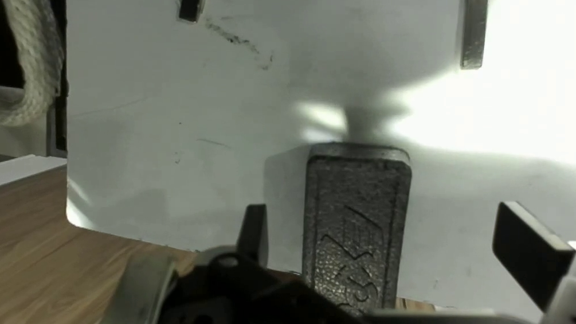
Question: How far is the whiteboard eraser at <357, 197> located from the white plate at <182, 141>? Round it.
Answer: 11 centimeters

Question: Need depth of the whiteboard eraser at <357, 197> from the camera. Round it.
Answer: 20 centimeters

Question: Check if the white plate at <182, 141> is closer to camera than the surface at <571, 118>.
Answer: no

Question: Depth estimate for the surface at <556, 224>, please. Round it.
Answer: 21 centimeters

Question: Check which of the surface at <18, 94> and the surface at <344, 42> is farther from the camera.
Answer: the surface at <18, 94>

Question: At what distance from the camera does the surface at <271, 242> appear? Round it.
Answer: 24 centimeters

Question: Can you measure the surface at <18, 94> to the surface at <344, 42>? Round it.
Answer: 24 centimeters

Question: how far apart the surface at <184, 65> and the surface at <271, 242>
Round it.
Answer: 11 centimeters

